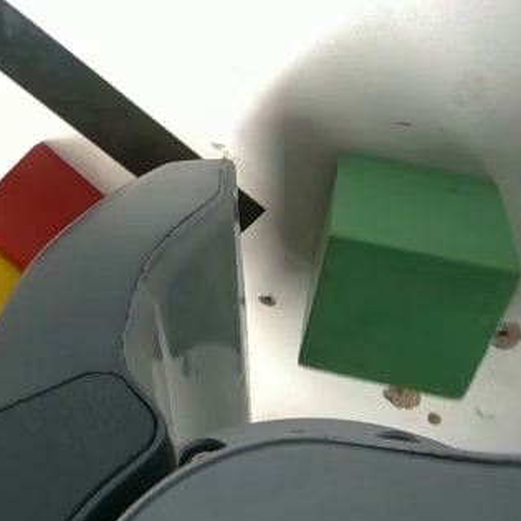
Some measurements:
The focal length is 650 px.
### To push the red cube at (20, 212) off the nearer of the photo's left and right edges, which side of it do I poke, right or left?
Right.

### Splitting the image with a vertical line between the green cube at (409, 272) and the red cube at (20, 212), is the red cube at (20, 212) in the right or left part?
Left.

